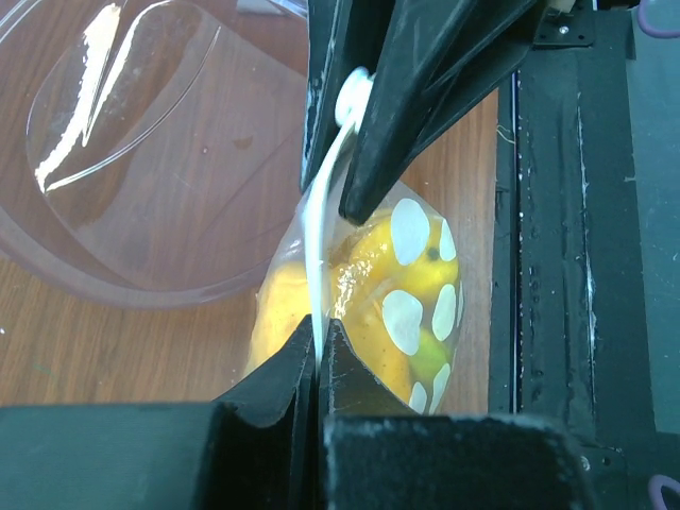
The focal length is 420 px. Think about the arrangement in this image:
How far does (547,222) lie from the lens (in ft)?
1.350

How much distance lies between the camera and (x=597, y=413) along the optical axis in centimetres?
35.8

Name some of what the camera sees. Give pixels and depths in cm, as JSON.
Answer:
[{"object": "dotted bag", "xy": [409, 228], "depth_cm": 19.0}, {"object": "bowl", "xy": [128, 228], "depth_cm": 44.8}]

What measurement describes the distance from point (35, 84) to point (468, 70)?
603 mm

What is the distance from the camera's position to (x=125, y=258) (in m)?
0.439

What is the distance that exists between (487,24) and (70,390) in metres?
0.470

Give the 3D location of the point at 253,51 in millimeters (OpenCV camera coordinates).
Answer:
(-114, -252, 501)

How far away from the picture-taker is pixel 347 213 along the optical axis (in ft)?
0.398

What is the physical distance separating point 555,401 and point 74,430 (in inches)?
16.10

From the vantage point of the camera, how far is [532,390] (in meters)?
0.371

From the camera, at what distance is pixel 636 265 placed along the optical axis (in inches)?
15.35

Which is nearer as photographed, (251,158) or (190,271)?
(190,271)

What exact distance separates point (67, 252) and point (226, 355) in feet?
0.715

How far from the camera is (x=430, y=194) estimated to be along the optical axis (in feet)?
1.417

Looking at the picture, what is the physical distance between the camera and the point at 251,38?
1.661ft

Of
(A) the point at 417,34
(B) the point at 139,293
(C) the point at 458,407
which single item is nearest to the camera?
(A) the point at 417,34

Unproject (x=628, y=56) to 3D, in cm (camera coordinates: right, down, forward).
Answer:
(31.1, -22.3, 45.2)

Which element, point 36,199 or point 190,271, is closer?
point 190,271
